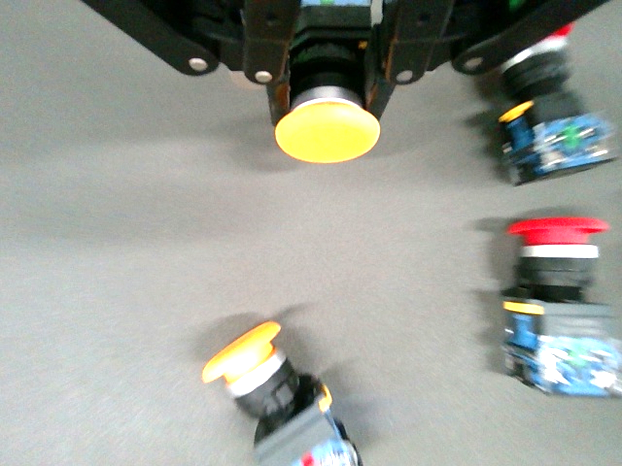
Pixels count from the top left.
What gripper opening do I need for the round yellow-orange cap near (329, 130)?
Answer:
The breadth of the round yellow-orange cap near (329, 130) is about 4.0 centimetres.
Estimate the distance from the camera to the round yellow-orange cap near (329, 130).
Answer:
The round yellow-orange cap near (329, 130) appears at a camera distance of 13.9 centimetres.
